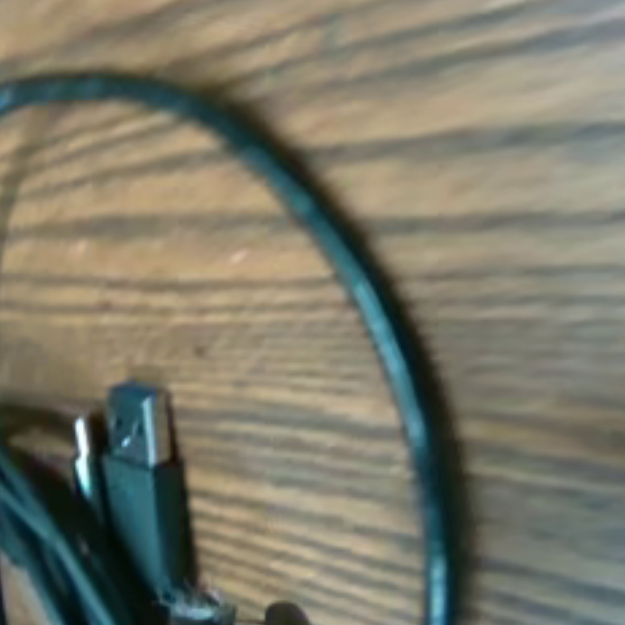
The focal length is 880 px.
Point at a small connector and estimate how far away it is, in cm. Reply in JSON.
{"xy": [142, 466], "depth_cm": 15.6}
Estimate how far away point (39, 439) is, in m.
0.19
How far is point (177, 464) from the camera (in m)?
0.16
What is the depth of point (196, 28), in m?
0.12
